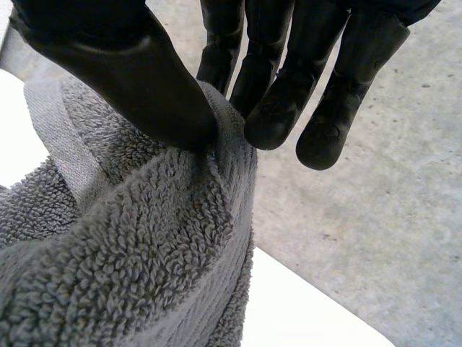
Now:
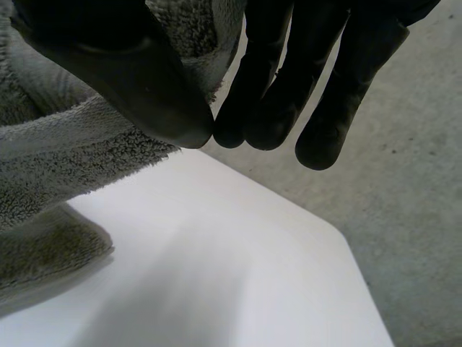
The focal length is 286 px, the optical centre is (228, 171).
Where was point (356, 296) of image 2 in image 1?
out of view
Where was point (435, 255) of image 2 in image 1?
out of view
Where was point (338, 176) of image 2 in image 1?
[398, 285]
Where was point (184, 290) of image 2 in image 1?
out of view
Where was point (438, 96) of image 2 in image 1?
out of view
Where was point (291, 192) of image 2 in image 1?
[342, 295]
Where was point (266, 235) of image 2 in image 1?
out of view
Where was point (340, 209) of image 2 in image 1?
[400, 323]
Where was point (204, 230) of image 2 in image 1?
out of view
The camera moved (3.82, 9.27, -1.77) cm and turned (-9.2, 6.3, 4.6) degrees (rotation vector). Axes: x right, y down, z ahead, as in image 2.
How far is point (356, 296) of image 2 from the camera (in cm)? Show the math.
Match in image 1: out of view, so can't triangulate
Depth ≈ 42.9 cm
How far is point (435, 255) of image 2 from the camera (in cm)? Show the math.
Match in image 1: out of view, so can't triangulate
Depth ≈ 64.5 cm
